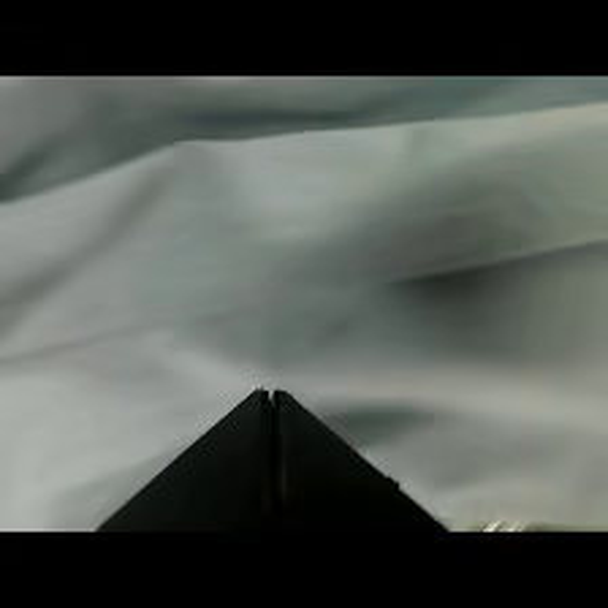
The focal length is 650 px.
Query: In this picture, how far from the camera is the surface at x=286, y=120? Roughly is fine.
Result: 23 cm
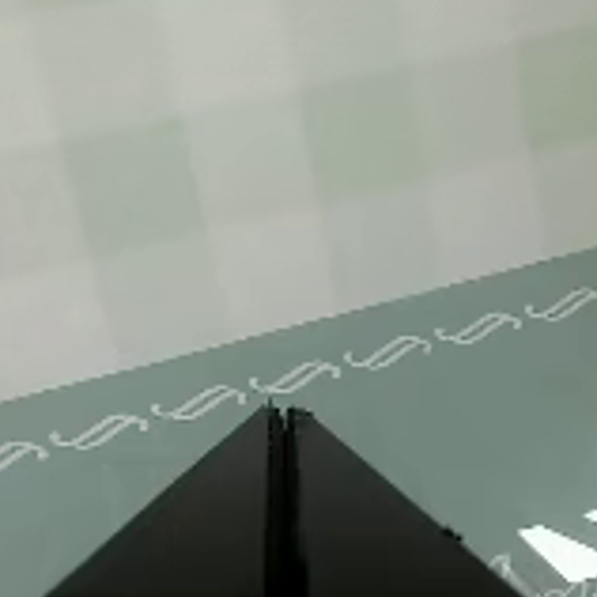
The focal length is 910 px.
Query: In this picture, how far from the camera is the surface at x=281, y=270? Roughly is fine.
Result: 31 cm
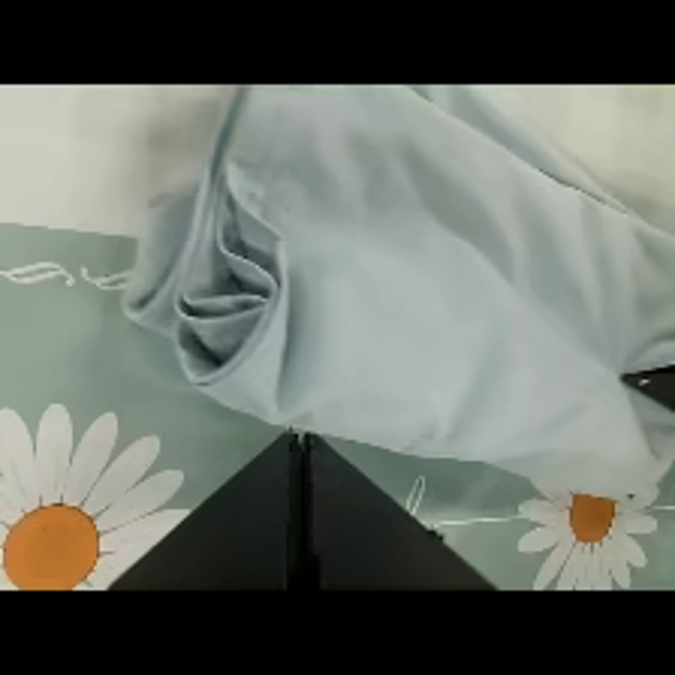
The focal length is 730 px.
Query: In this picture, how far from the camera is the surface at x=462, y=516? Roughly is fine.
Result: 39 cm
